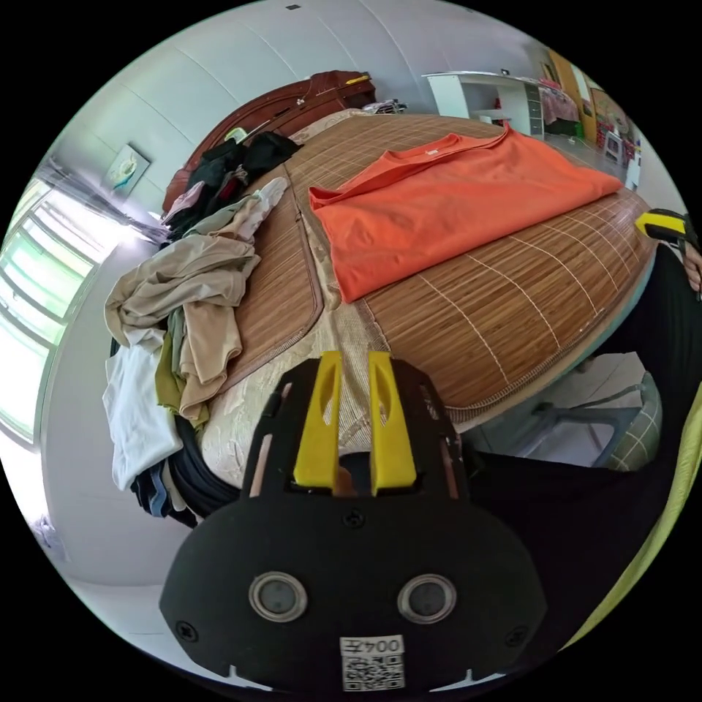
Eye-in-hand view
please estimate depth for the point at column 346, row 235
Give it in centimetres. ~34.6 centimetres.
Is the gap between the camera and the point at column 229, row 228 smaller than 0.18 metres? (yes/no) No.
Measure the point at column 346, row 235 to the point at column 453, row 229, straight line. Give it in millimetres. ~188 millimetres.
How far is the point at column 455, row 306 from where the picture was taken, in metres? ~0.208 metres.
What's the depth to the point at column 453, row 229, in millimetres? ~256 millimetres.
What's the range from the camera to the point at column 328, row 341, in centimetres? ~26.8 centimetres.
